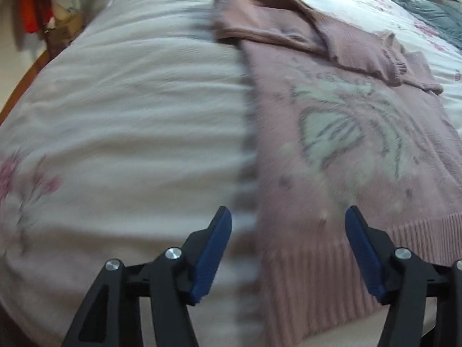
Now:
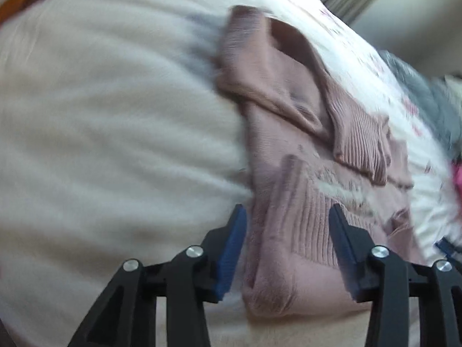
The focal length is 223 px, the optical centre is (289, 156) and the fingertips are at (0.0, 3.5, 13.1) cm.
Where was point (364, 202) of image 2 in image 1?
[372, 92]
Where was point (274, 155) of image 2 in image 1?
[269, 65]
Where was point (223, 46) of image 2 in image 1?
[214, 17]
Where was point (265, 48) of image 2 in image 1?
[249, 8]
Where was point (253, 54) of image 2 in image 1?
[236, 11]
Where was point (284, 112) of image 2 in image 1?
[274, 40]
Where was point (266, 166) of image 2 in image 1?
[262, 72]
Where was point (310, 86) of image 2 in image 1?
[297, 21]
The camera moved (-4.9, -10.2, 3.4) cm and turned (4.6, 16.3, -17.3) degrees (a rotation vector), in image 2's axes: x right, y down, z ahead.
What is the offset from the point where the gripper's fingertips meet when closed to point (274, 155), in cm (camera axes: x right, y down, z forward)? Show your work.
In image 1: (269, 65)
Lens distortion: too large to triangulate
Depth ≈ 20.1 cm
Right of the camera = (x − centre x) × depth ÷ focal length = (274 − 289) × 20.1 ÷ 223 = -1.4 cm
Down from the camera = (y − centre y) × depth ÷ focal length = (155 − 156) × 20.1 ÷ 223 = -0.1 cm
From the fingertips = (right, down, depth) − fingertips = (-1.4, -0.1, 20.1) − (0.0, 3.5, 13.1) = (-1.4, -3.6, 7.0) cm
Between the fingers? no
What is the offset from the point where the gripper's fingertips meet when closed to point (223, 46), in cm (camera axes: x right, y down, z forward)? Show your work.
In image 1: (214, 17)
Lens distortion: too large to triangulate
Depth ≈ 21.9 cm
Right of the camera ≈ -7.4 cm
Down from the camera ≈ -12.2 cm
From the fingertips = (right, down, depth) − fingertips = (-7.4, -12.2, 21.9) − (0.0, 3.5, 13.1) = (-7.4, -15.7, 8.8) cm
Between the fingers? no
